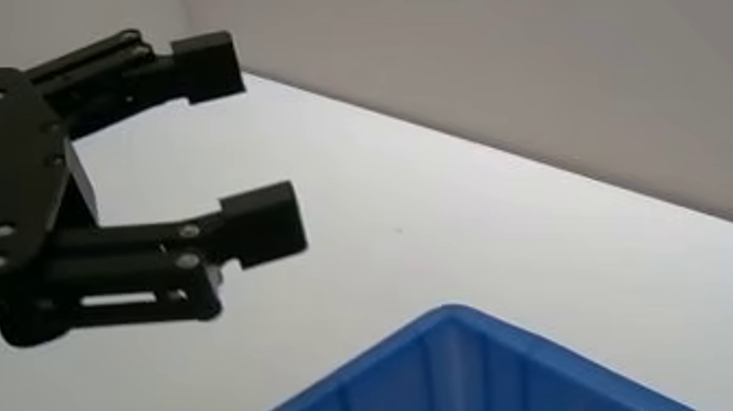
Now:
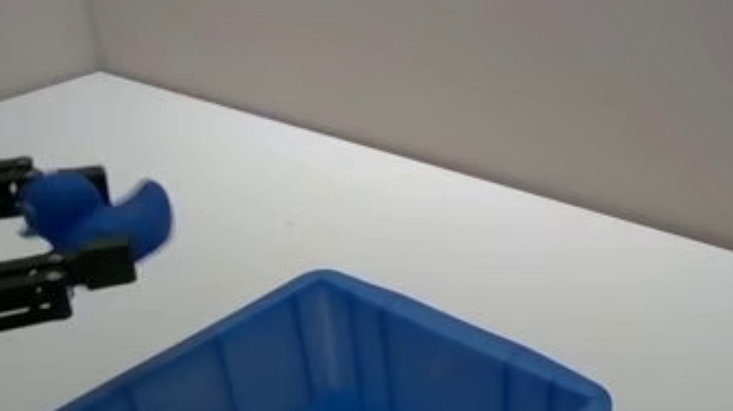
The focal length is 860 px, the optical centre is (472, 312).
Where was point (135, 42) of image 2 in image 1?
[237, 29]
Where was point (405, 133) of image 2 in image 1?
[523, 131]
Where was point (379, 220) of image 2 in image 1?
[499, 230]
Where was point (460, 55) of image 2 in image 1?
[588, 48]
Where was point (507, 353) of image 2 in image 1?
out of view
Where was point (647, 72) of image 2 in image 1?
out of view
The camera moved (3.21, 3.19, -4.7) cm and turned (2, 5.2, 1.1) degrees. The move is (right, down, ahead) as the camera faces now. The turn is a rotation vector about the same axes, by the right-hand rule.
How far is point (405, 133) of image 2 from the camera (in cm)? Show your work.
In image 1: (523, 131)
Lens distortion: small
With the camera's turn undone = (523, 131) rotated by (-2, -5.2, -1.1) degrees = (442, 162)
Shift in x = 442 - 405 = 37 px
Pixels from centre = 442 - 472 = -30 px
Depth = (focal length · move right - pixels from centre · move ahead) / shift = (860 · 3.21 - (-30) · (-4.7)) / 37 = (2760.6 - 141) / 37 = 2619.6 / 37 = 70.8 cm
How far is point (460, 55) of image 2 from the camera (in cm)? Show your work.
In image 1: (588, 48)
Lens distortion: small
With the camera's turn undone = (588, 48) rotated by (-2, -5.2, -1.1) degrees = (504, 81)
Shift in x = 504 - 460 = 44 px
Pixels from centre = 504 - 472 = 32 px
Depth = (focal length · move right - pixels from centre · move ahead) / shift = (860 · 3.21 - 32 · (-4.7)) / 44 = (2760.6 - (-150.4)) / 44 = 2911 / 44 = 66.2 cm
